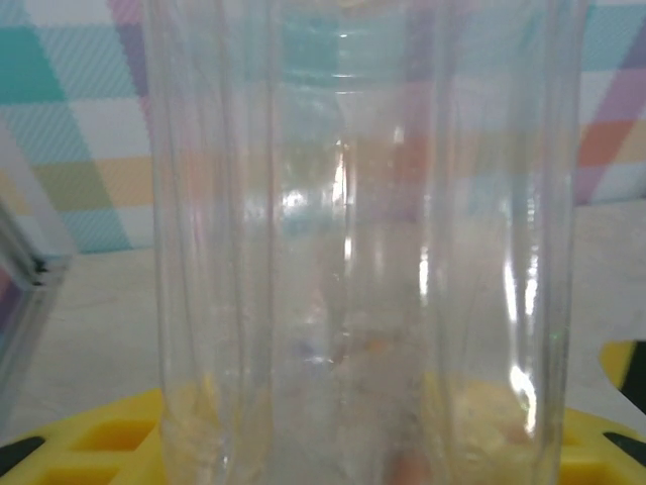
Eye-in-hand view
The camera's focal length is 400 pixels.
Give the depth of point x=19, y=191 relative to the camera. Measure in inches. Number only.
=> 22.9
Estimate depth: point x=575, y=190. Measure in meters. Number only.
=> 0.755
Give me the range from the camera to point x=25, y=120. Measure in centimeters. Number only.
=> 51.3
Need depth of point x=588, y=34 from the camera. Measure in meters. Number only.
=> 0.551
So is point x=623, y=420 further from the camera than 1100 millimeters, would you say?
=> Nope.
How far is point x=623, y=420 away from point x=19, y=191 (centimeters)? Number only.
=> 86.3
